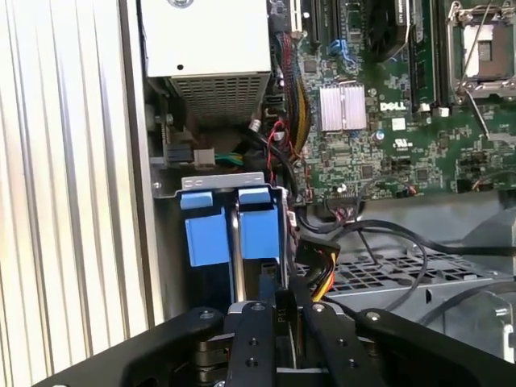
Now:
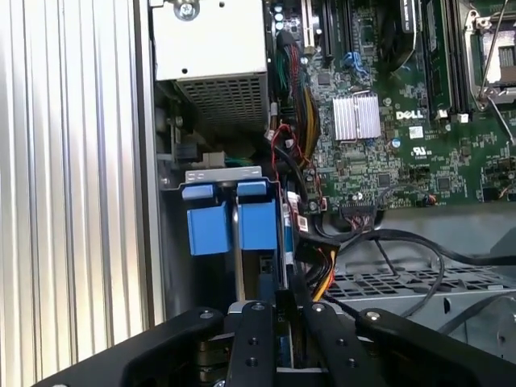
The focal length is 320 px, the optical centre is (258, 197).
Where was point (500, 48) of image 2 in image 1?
[479, 42]
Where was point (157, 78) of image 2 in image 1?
[149, 74]
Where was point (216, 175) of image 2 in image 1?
[215, 181]
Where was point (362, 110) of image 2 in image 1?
[348, 101]
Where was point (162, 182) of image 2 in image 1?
[154, 187]
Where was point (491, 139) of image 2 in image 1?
[466, 132]
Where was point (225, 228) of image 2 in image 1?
[226, 237]
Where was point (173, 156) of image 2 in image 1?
[165, 159]
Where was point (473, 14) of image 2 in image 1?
[456, 5]
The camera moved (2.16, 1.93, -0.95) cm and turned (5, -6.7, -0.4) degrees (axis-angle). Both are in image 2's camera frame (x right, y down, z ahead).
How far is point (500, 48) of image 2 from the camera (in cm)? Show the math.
Same point in image 1: (479, 42)
Lens distortion: small
Without the rotation = (479, 42) rotated by (-5, 6.7, 0.4) degrees = (530, 64)
Parallax in x = 530 - 500 = 30 px
Pixels from centre = 530 - 258 = 272 px
Depth = (focal length × move right - pixels from centre × move ahead) / parallax = (320 × 2.16 - 272 × (-0.95)) / 30 = (691.2 - (-258.4)) / 30 = 949.6 / 30 = 31.7 cm
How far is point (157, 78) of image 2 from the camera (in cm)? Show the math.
Same point in image 1: (149, 74)
Lens distortion: small
Without the rotation = (149, 74) rotated by (-5, 6.7, 0.4) degrees = (193, 108)
Parallax in x = 193 - 157 = 36 px
Pixels from centre = 193 - 258 = -65 px
Depth = (focal length × move right - pixels from centre × move ahead) / parallax = (320 × 2.16 - (-65) × (-0.95)) / 36 = (691.2 - 61.75) / 36 = 629.45 / 36 = 17.5 cm
